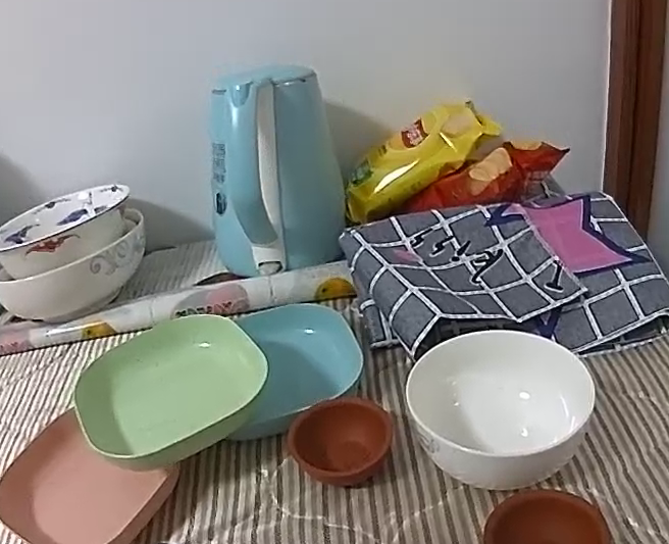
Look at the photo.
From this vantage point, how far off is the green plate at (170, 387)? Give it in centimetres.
48.0 centimetres
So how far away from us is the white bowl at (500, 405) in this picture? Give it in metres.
0.427 metres
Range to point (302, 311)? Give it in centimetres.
56.2 centimetres
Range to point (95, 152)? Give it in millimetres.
741 millimetres
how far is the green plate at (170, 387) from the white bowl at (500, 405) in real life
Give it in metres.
0.254 metres
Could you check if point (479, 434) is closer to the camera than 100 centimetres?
yes
